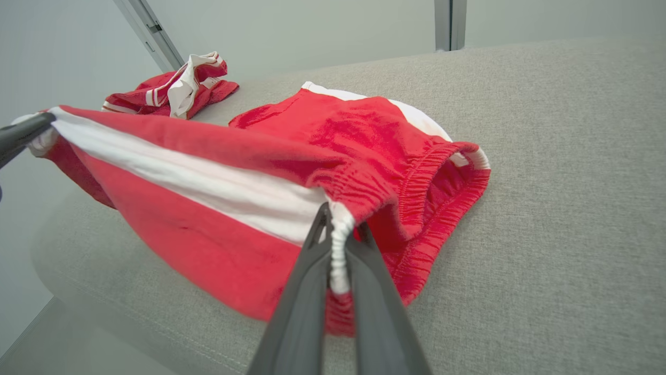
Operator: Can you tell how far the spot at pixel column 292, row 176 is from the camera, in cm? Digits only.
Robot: 12.3
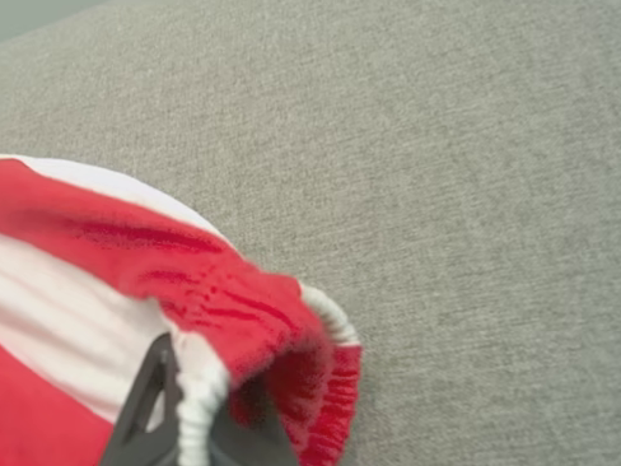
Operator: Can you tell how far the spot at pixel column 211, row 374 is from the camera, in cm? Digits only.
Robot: 8.0
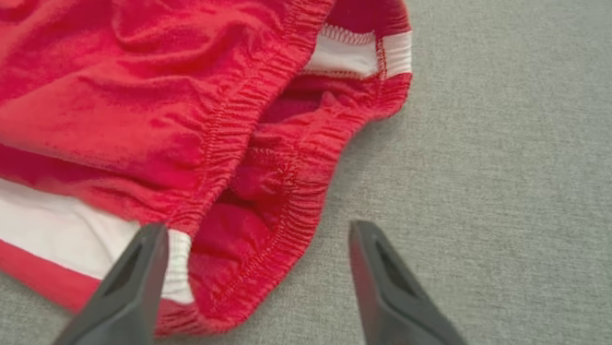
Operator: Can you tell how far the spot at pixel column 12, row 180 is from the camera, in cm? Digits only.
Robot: 18.3
